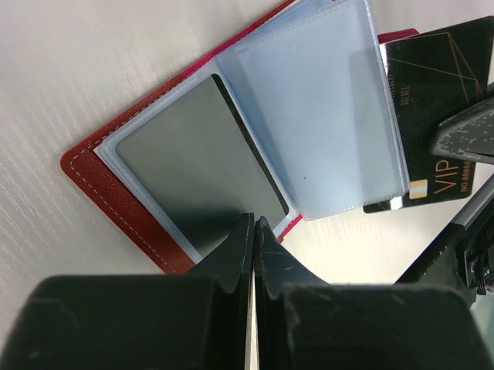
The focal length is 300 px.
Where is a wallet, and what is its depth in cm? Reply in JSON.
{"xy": [276, 127], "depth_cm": 14.0}
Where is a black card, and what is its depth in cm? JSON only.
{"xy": [438, 68], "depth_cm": 12.1}
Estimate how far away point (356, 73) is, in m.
0.121
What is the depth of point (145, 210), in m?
0.123
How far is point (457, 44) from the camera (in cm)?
11.6
